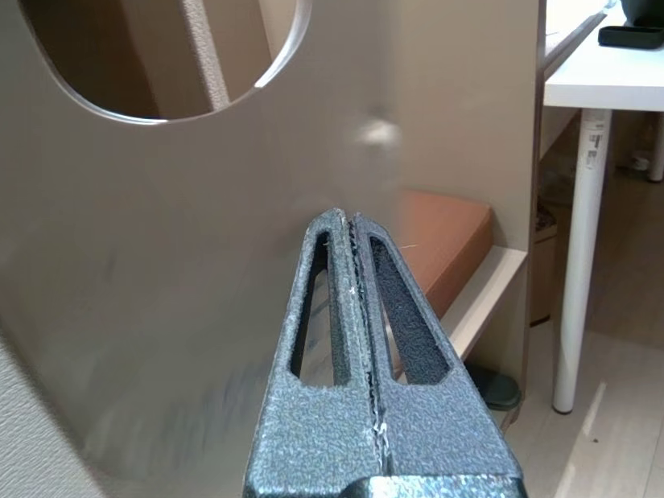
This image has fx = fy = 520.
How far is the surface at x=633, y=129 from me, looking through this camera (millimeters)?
I'd say 1728 mm.
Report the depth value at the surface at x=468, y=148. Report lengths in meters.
0.86 m.
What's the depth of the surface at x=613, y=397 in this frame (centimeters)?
About 114 cm.
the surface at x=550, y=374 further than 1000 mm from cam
yes
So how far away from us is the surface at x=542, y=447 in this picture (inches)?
Roughly 42 in.
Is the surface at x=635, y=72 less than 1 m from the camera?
yes
